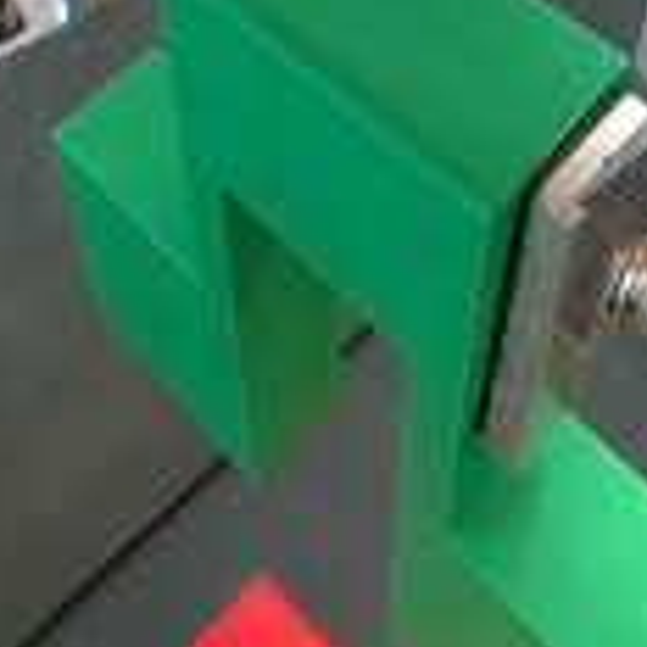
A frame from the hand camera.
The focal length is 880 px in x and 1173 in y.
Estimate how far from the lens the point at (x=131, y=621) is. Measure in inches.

~18.1 in

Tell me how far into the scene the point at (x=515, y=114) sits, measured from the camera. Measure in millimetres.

~120 mm

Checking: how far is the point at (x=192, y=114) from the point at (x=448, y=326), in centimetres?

~5.7 cm

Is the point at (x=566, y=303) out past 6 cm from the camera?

yes

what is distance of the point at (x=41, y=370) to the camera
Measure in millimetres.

~463 mm

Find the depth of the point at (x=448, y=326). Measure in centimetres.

~12.5 cm

